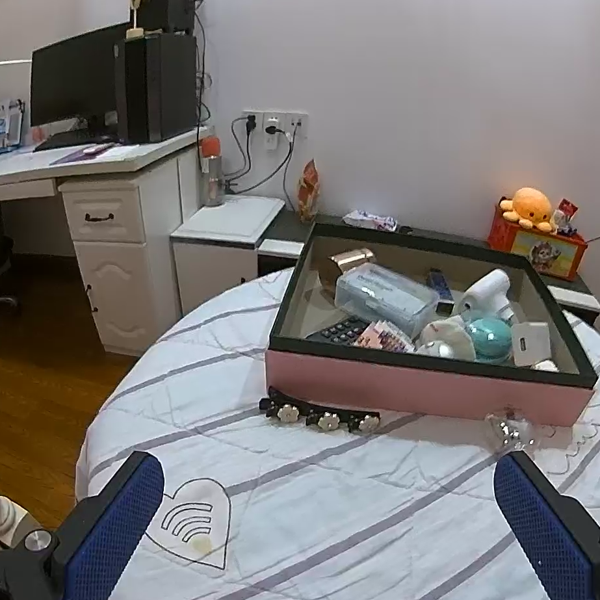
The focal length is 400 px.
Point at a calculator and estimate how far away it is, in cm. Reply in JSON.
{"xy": [343, 331], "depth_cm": 37.2}
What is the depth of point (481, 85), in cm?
112.1
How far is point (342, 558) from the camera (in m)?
0.22
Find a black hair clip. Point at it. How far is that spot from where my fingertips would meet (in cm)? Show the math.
Where the fingertips would meet: pixel (324, 443), depth ≈ 13.1 cm
Black hair clip: pixel (278, 405), depth ≈ 31.0 cm
Ahead = object depth − fingertip depth = 31.0 − 13.1 = 17.9 cm
Right of the fingertips ≈ -3.6 cm
Down from the fingertips ≈ 1.7 cm
Distance = √(ahead² + right² + down²) = √(17.9² + (-3.6)² + 1.7²) = 18.3 cm
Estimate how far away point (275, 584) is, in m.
0.20
